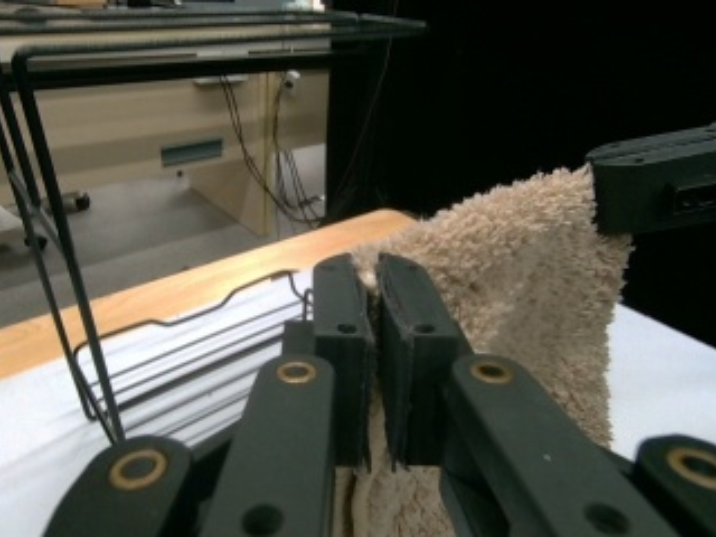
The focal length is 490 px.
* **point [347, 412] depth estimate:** 79 mm
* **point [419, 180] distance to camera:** 1674 mm
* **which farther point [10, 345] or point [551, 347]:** point [10, 345]
